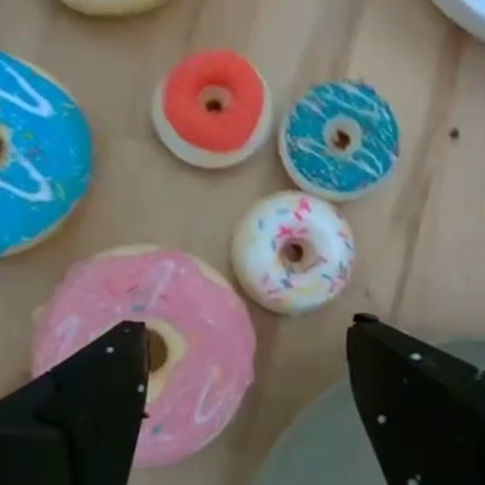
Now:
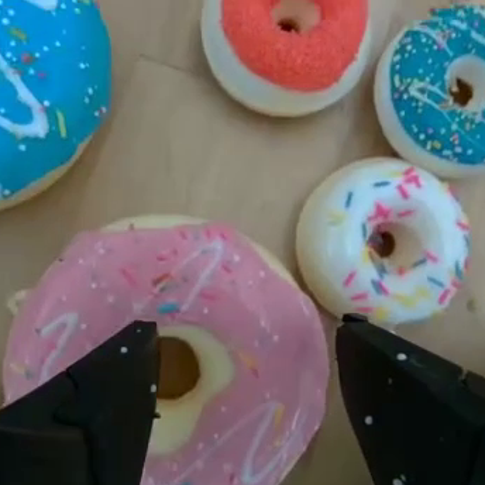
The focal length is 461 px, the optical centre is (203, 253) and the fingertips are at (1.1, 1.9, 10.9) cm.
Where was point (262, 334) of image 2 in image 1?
[202, 321]
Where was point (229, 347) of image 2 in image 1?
[182, 332]
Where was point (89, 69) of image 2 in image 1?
[76, 152]
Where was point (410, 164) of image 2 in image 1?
[306, 195]
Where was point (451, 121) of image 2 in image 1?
[328, 164]
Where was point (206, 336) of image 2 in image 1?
[166, 326]
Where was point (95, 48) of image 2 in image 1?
[79, 138]
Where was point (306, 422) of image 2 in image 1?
[239, 378]
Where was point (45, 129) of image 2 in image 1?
[49, 195]
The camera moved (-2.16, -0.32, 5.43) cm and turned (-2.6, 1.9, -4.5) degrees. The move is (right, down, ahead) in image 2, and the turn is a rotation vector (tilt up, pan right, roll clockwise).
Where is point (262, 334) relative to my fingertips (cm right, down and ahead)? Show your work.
Same point in image 1: (202, 321)
Lens distortion: small
Without the rotation = (202, 321) rotated by (2.6, -1.9, 4.5) degrees = (182, 299)
Disparity in x = 182 - 262 = -80 px
Pixels from centre = 182 - 203 = -21 px
Depth = (focal length * move right - pixels from centre * move ahead) / disparity = (461 * (-2.16) - (-21) * 5.43) / (-80) = (-995.76 - (-114.03)) / (-80) = -881.73 / (-80) = 11.0 cm
Right of the camera = (x - centre x) * depth / focal length = (262 - 203) * 11.0 / 461 = 1.4 cm
Down from the camera = (y - centre y) * depth / focal length = (334 - 253) * 11.0 / 461 = 1.9 cm
Offset = (right, down, depth) - fingertips = (1.4, 1.9, 11.0) - (1.1, 1.9, 10.9) = (0.3, 0.0, 0.1) cm
Between the fingers? yes
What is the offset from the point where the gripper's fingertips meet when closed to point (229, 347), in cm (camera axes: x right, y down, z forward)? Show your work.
Same point in image 1: (182, 332)
Lens distortion: small
Without the rotation = (182, 332) rotated by (2.6, -1.9, 4.5) degrees = (162, 308)
Disparity in x = 162 - 229 = -67 px
Pixels from centre = 162 - 203 = -41 px
Depth = (focal length * move right - pixels from centre * move ahead) / disparity = (461 * (-2.16) - (-41) * 5.43) / (-67) = (-995.76 - (-222.63)) / (-67) = -773.13 / (-67) = 11.5 cm
Right of the camera = (x - centre x) * depth / focal length = (229 - 203) * 11.5 / 461 = 0.6 cm
Down from the camera = (y - centre y) * depth / focal length = (347 - 253) * 11.5 / 461 = 2.3 cm
Offset = (right, down, depth) - fingertips = (0.6, 2.3, 11.5) - (1.1, 1.9, 10.9) = (-0.5, 0.4, 0.6) cm
Between the fingers? yes
